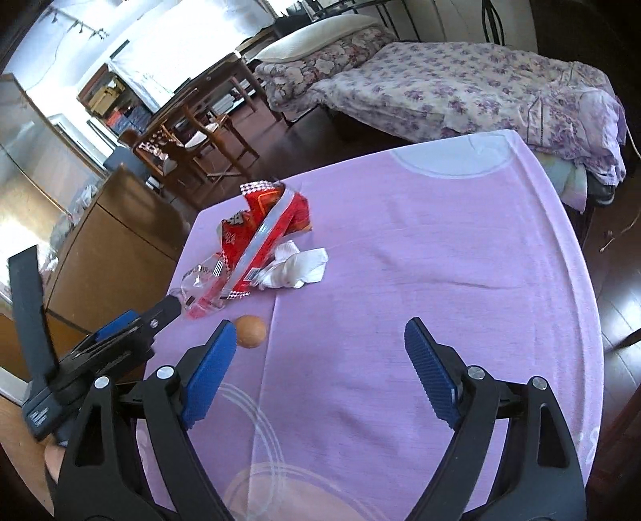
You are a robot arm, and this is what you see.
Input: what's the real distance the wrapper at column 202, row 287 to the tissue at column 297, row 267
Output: ~97 millimetres
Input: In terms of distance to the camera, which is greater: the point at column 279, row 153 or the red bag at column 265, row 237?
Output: The point at column 279, row 153 is the farther one.
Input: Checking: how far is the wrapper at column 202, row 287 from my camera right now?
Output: I'd say 208 millimetres.
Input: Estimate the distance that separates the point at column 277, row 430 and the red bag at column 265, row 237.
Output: About 152 millimetres.
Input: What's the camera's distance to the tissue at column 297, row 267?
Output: Roughly 184 millimetres from the viewpoint.
